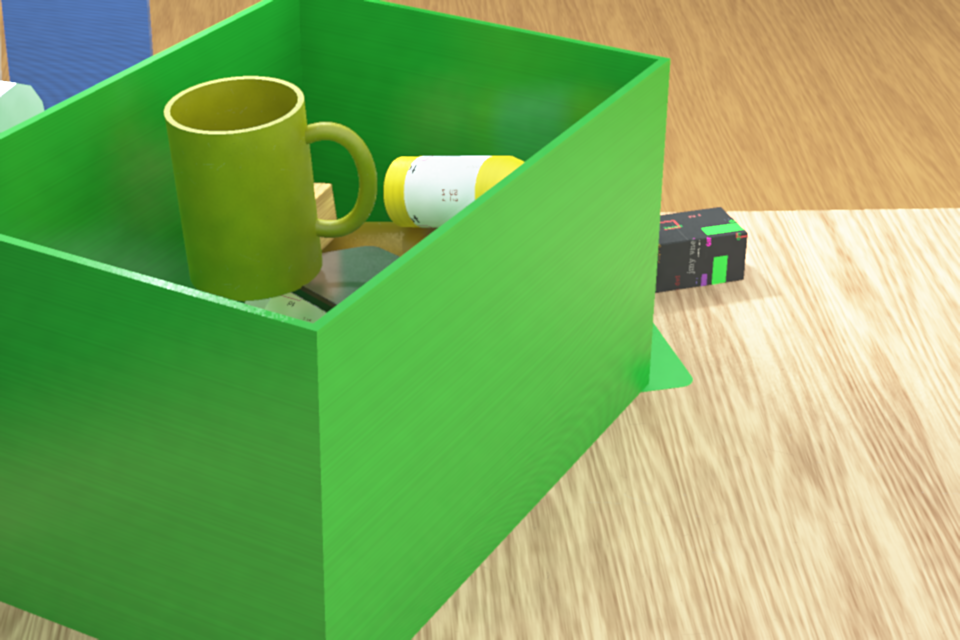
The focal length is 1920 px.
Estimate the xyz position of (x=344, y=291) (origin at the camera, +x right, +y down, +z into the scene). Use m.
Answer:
(-0.076, -0.016, 1.072)

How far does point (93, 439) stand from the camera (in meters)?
0.925

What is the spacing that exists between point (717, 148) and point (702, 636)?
255.4 cm

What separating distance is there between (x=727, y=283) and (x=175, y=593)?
54.3 centimetres

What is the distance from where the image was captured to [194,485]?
904 mm

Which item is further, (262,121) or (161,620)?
(262,121)

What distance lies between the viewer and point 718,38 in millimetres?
3992

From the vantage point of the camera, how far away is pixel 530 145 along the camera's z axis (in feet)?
3.893

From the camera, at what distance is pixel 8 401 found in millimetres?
944

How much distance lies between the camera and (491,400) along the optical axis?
1.010m

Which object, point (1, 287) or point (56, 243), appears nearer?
point (1, 287)

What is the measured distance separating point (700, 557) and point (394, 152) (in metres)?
0.347

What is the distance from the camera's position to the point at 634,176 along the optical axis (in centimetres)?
111.5

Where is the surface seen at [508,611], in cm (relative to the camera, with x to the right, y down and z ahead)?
(1.5, 15.4, 101.5)

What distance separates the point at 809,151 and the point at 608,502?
8.096 feet

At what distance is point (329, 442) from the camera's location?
0.861 metres

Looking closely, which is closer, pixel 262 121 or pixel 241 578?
pixel 241 578
